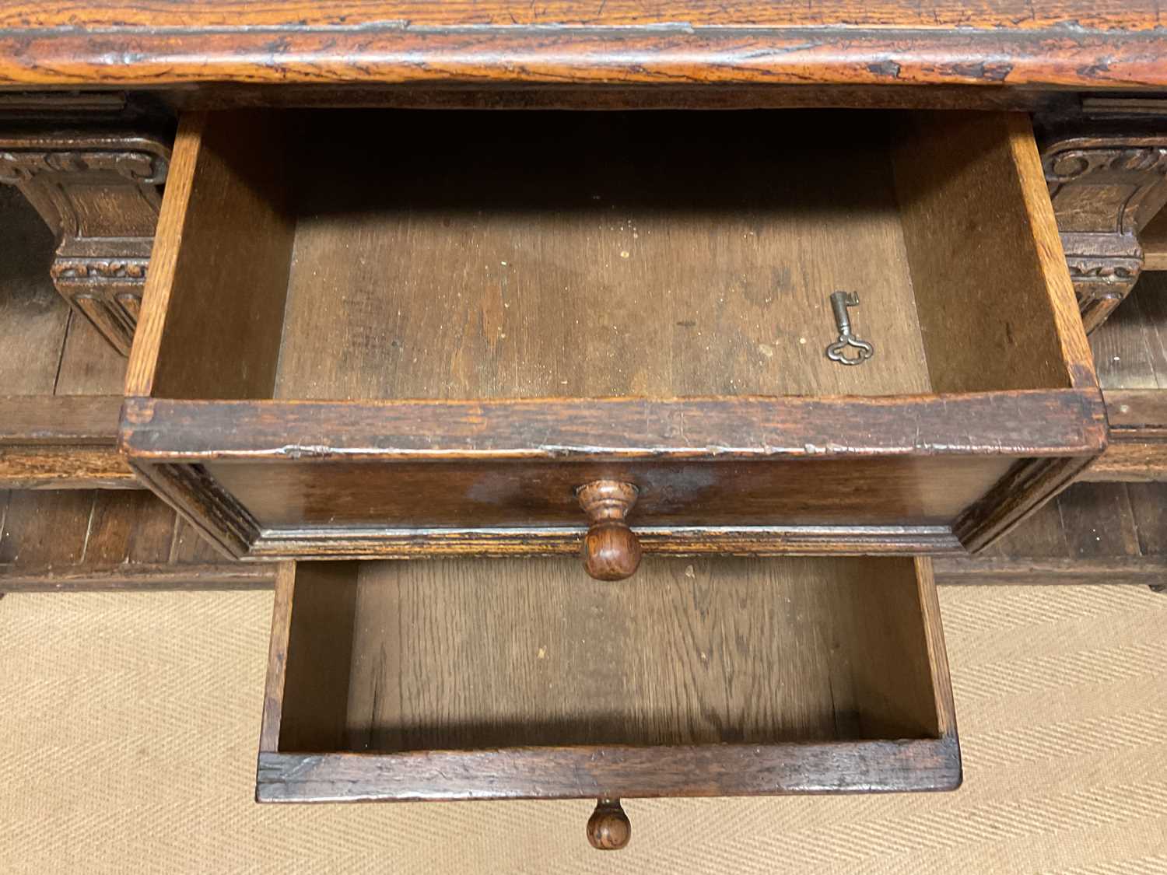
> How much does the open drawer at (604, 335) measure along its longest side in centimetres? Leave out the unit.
57.6
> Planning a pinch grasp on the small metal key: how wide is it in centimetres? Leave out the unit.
2.6
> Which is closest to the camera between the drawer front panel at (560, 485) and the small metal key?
drawer front panel
